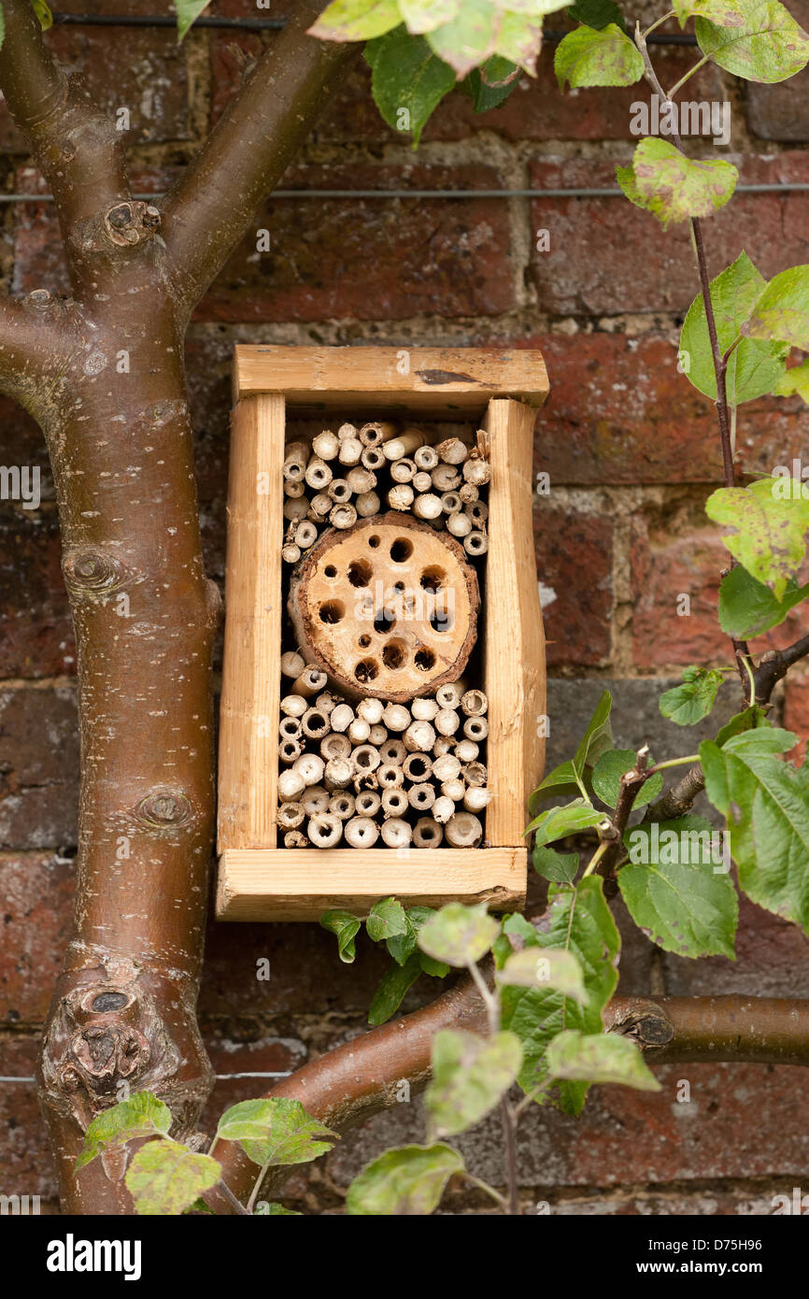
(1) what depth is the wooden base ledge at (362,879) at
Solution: Depth: 777 millimetres.
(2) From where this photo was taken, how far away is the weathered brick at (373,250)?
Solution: I'd estimate 899 millimetres.
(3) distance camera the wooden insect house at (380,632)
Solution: 801 millimetres, roughly.
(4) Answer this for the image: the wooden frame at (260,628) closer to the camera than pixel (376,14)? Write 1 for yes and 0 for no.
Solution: 0
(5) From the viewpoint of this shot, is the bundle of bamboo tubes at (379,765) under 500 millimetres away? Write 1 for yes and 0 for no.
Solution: 0
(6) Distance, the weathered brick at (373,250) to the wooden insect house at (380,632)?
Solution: I get 209 millimetres.
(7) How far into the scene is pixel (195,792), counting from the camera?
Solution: It's about 804 millimetres away.
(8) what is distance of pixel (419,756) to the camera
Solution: I'd estimate 795 millimetres.
